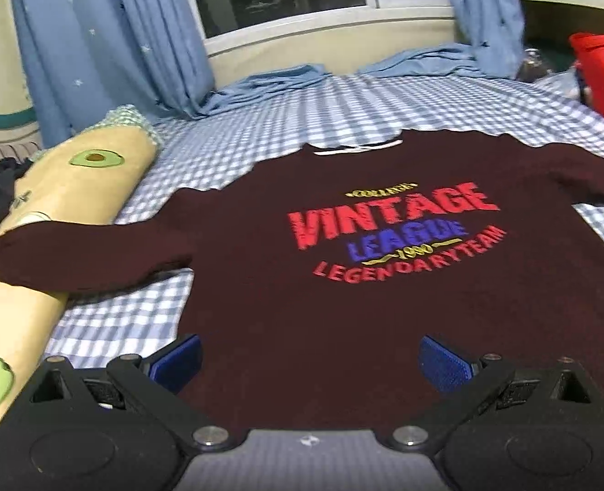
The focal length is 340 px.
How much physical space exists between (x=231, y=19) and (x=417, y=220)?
55.65 inches

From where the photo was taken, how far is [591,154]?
0.445 meters

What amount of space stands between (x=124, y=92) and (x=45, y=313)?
1249 mm

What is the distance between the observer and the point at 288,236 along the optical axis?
45.9 centimetres

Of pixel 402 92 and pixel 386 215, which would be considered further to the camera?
pixel 402 92

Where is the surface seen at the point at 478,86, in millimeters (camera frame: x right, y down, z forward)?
(579, -531, 927)

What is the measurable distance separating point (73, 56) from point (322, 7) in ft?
3.850

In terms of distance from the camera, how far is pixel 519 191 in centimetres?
42.3

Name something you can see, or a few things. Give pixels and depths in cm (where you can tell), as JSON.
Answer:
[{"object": "dark maroon sweater", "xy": [399, 303], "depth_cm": 32.3}, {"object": "blue-and-white checked sheet", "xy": [261, 120], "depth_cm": 100.4}, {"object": "avocado-print pillow", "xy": [9, 303]}]

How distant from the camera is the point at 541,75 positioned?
94.8cm

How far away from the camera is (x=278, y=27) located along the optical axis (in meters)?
1.259

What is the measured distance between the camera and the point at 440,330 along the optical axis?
0.287 meters

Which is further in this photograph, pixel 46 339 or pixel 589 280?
pixel 46 339

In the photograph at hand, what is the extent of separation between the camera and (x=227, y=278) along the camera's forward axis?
0.405 metres

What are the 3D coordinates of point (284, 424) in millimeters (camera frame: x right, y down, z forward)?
(-14, 138, 238)

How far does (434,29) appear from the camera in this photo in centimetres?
123.8

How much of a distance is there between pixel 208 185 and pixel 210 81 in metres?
0.828

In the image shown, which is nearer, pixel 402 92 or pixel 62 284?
pixel 62 284
